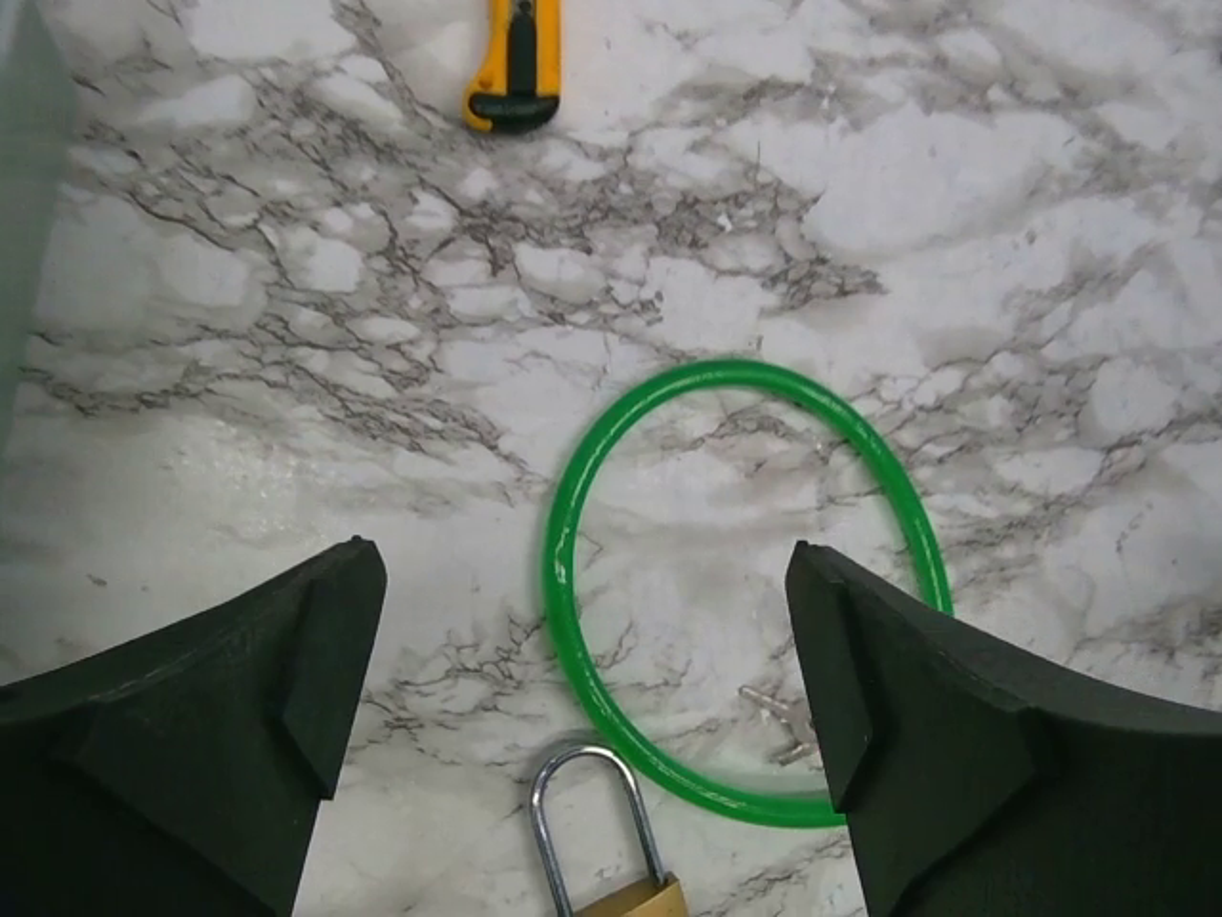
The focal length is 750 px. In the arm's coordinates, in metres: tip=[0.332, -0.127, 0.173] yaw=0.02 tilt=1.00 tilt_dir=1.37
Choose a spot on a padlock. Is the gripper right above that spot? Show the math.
Padlock: pixel (608, 860)
Going straight down, the gripper lands at: (470, 549)
Gap right in the picture: about 0.059 m
Gap up in the picture: about -0.129 m
Picture right, in the arm's axes = (cos(yaw), sin(yaw)) = (cos(0.02), sin(0.02)) = (1.000, 0.020)
Picture up, in the arm's axes = (-sin(yaw), cos(yaw)) = (-0.020, 1.000)
Move = gap right * picture right + gap up * picture up = 0.059 * (1.000, 0.020) + (-0.129) * (-0.020, 1.000) = (0.062, -0.128) m
Goal = tip + move = (0.332, -0.127) + (0.062, -0.128) = (0.394, -0.255) m
Distance to move = sqrt(0.062^2 + (-0.128)^2) = 0.142 m
Lined up (within 0.02 m)? 0.142 >= 0.02, so no
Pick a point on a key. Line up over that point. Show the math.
Key: pixel (793, 723)
Going straight down, the gripper lands at: (470, 549)
Gap right in the picture: about 0.147 m
Gap up in the picture: about -0.079 m
Picture right, in the arm's axes = (cos(yaw), sin(yaw)) = (cos(0.02), sin(0.02)) = (1.000, 0.020)
Picture up, in the arm's axes = (-sin(yaw), cos(yaw)) = (-0.020, 1.000)
Move = gap right * picture right + gap up * picture up = 0.147 * (1.000, 0.020) + (-0.079) * (-0.020, 1.000) = (0.149, -0.076) m
Goal = tip + move = (0.332, -0.127) + (0.149, -0.076) = (0.481, -0.203) m
Distance to move = sqrt(0.149^2 + (-0.076)^2) = 0.167 m
Lined up before the move (within 0.02 m)? 0.167 >= 0.02, so no
